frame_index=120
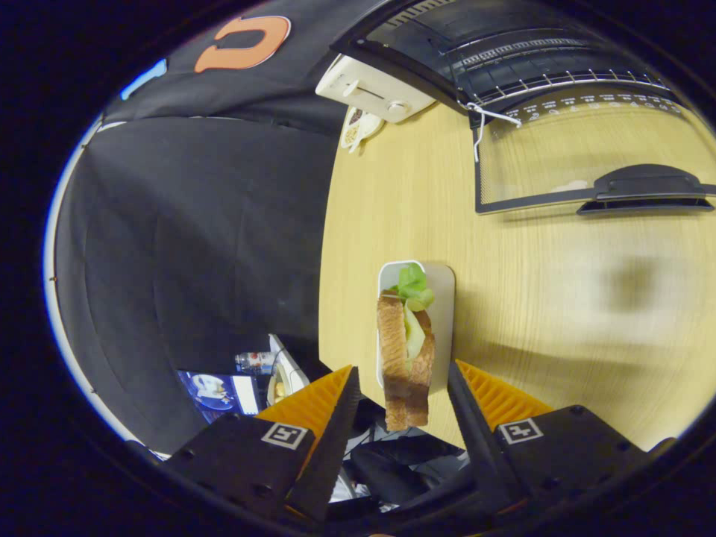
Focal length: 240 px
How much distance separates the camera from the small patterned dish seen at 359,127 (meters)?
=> Approximately 0.396 meters
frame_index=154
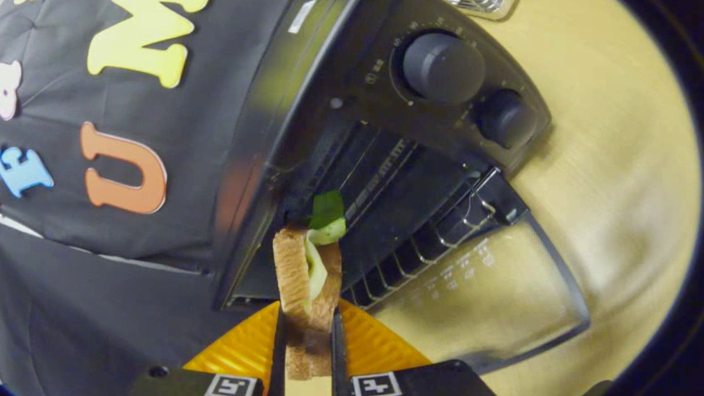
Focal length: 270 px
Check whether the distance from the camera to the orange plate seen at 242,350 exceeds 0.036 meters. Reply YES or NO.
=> YES
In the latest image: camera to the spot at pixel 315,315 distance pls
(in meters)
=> Approximately 0.118 meters
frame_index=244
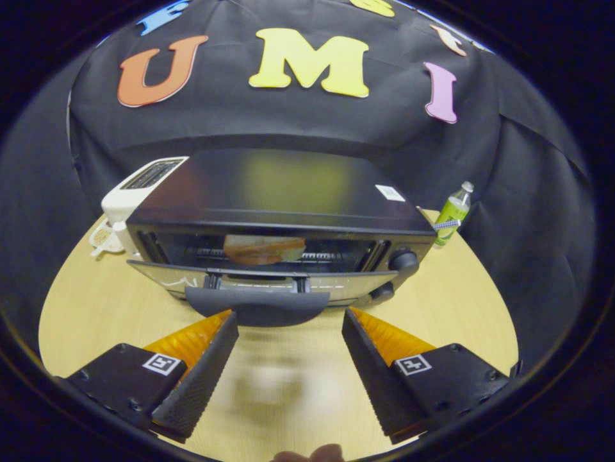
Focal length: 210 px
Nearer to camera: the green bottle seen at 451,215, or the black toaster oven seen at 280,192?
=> The black toaster oven
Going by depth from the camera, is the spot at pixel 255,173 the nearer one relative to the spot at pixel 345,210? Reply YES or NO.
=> NO
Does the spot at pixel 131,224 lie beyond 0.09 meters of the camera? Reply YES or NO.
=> YES
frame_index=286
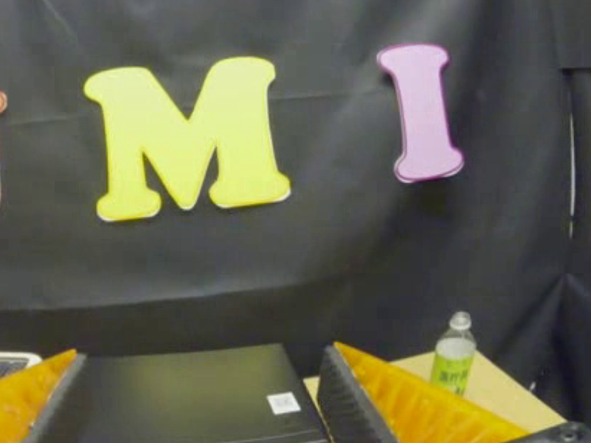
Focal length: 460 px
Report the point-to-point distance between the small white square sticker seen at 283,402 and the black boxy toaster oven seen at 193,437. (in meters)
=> Approximately 0.116 meters
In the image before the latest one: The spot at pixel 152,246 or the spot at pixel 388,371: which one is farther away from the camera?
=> The spot at pixel 152,246
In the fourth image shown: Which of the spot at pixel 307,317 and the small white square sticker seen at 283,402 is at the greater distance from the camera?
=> The spot at pixel 307,317
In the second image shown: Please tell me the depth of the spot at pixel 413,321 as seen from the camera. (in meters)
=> Approximately 0.249 meters
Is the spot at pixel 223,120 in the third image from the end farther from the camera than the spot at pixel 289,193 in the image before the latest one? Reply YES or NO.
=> YES
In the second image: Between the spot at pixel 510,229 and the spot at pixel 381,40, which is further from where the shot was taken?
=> The spot at pixel 510,229
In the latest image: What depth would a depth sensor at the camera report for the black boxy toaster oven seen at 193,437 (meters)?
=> Approximately 0.420 meters
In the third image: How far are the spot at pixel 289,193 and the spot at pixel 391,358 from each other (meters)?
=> Approximately 0.184 meters
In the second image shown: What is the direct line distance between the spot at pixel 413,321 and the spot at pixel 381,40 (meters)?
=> Approximately 0.278 meters
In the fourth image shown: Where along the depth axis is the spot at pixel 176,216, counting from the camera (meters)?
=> Approximately 0.798 meters
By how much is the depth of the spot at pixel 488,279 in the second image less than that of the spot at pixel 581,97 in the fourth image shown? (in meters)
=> 0.705 meters
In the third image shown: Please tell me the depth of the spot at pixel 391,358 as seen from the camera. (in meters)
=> Approximately 0.080 meters
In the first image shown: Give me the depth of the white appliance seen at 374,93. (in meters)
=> Approximately 0.237 meters
